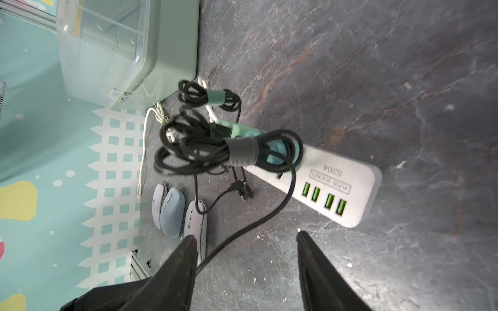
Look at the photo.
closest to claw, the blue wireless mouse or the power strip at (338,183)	power strip
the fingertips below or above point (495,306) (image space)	above
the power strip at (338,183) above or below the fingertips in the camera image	above
